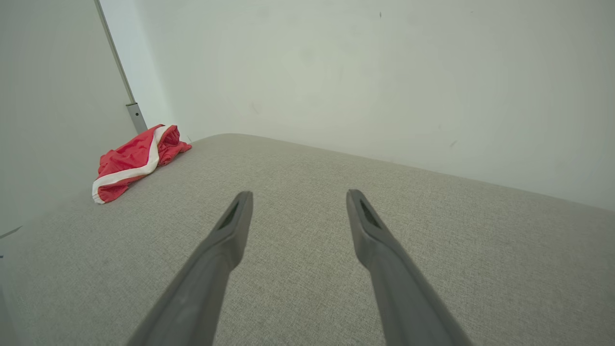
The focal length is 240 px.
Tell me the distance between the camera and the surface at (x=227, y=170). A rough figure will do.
42 centimetres
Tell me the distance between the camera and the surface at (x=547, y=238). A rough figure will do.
24 centimetres
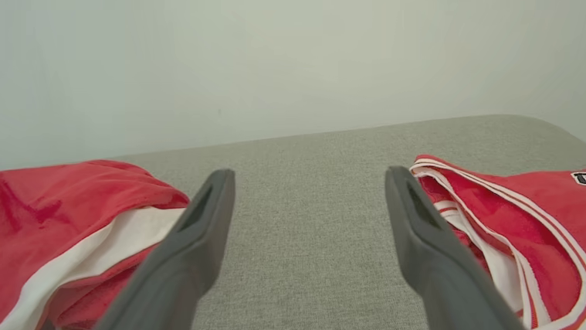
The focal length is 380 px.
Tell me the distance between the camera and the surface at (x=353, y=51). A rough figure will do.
61 centimetres
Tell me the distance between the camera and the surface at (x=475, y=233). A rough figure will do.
25 centimetres
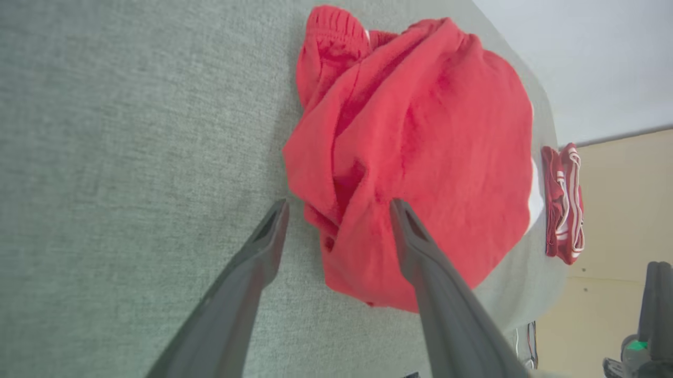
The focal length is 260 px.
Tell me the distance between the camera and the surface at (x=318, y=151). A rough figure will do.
11 centimetres
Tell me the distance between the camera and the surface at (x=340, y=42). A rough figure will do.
13 centimetres
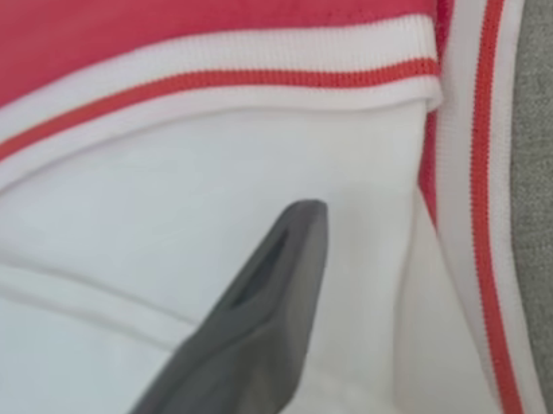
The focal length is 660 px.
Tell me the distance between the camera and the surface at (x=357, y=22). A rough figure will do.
13 centimetres
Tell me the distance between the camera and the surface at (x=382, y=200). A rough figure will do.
13 centimetres
